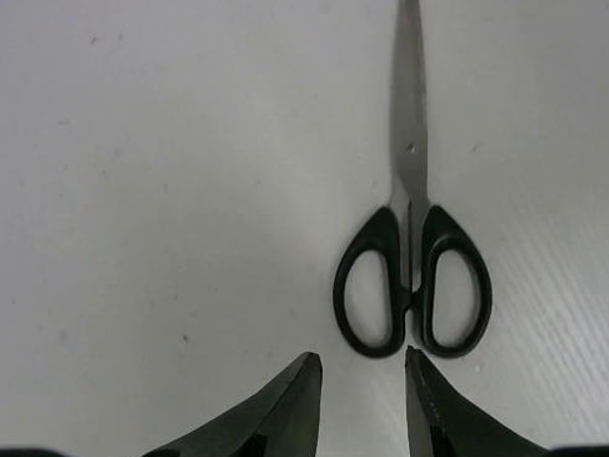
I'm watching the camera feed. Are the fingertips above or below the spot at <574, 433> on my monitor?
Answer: above
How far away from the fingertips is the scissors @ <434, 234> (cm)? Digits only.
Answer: 7.3
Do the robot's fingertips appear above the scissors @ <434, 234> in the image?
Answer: no
